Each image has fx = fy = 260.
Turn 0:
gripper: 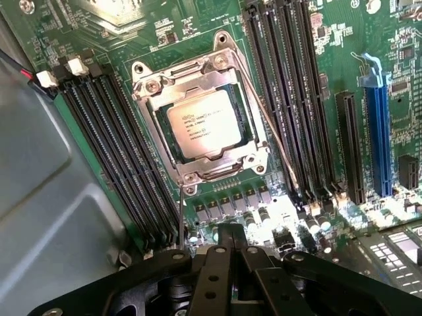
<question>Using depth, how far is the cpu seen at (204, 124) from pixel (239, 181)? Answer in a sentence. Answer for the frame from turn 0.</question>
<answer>That's roughly 5.5 cm.</answer>
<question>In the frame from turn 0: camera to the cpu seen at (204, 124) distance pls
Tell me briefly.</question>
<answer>Estimated at 17.3 cm.</answer>
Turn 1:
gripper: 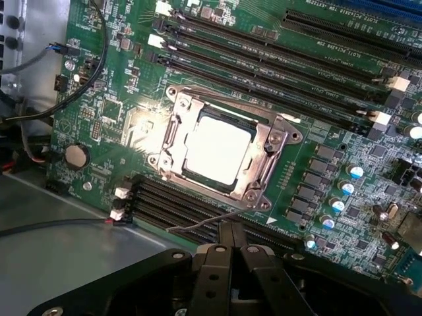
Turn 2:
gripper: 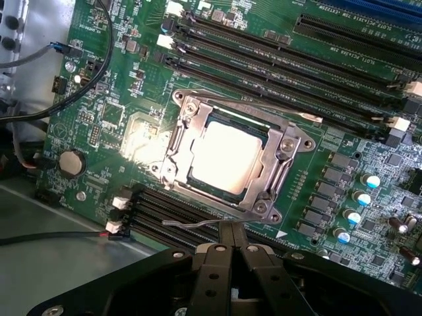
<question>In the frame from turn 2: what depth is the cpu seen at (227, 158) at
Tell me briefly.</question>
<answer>Roughly 17.5 cm.</answer>
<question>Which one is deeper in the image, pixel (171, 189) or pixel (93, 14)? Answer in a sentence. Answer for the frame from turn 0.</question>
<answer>Pixel (171, 189) is the farther one.</answer>
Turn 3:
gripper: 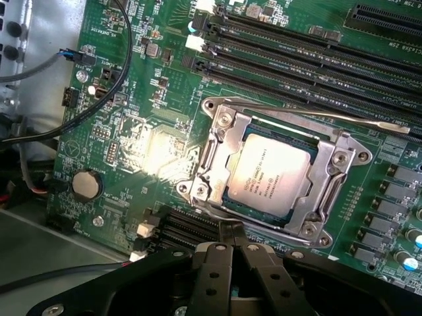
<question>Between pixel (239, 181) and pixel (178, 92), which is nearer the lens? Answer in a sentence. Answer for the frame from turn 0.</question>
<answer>Pixel (178, 92) is closer.</answer>
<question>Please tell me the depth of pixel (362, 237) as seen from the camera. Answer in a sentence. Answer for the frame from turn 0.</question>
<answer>Its depth is about 22.6 cm.</answer>
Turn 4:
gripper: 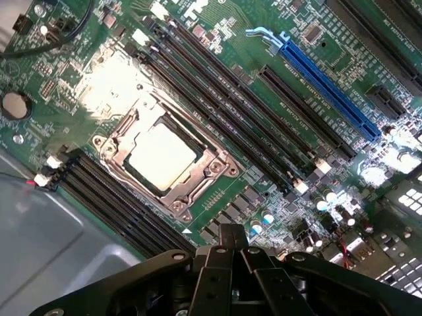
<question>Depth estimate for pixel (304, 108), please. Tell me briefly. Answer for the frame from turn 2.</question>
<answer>Somewhere near 16.6 cm.</answer>
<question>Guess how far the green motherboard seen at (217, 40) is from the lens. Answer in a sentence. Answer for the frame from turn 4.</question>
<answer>Its depth is about 17.7 cm.</answer>
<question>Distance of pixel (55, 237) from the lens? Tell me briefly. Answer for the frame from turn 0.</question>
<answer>Around 14.1 cm.</answer>
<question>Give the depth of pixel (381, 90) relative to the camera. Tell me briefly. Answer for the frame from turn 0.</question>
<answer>Maybe 16.6 cm.</answer>
